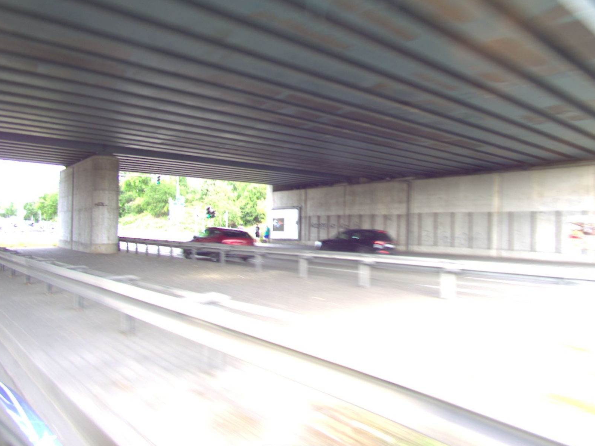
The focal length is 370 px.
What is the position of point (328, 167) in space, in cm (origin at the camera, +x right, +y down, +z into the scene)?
(191, -327, 2254)

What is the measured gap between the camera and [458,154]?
18.4 m

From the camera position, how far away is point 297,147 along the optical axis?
16850mm

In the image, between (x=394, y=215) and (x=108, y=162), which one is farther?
(x=394, y=215)

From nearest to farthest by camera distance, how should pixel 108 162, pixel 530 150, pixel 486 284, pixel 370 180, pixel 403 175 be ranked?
pixel 486 284, pixel 530 150, pixel 108 162, pixel 403 175, pixel 370 180

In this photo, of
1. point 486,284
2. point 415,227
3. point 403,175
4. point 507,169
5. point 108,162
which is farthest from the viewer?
point 403,175

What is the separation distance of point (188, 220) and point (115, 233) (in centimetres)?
6177

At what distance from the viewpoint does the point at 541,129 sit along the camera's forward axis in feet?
41.4

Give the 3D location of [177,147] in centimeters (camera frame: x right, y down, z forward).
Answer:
(-563, -348, 1781)

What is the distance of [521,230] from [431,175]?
7005mm

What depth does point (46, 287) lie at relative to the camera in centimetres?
818

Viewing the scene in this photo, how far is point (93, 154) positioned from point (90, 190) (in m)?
1.75

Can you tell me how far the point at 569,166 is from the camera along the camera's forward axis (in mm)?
17587

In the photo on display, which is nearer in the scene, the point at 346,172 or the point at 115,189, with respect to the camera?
the point at 115,189

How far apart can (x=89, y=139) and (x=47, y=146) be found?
3.53 metres

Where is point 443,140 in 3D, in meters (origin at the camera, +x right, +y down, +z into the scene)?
(6.31, -3.46, 15.85)

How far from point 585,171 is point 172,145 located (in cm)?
1925

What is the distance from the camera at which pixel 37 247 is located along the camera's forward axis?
2151cm

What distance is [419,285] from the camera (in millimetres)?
10326

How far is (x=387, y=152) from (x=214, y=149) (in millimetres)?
8408

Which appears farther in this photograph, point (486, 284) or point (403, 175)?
point (403, 175)

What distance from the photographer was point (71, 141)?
18.6 metres

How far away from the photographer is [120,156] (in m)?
20.5
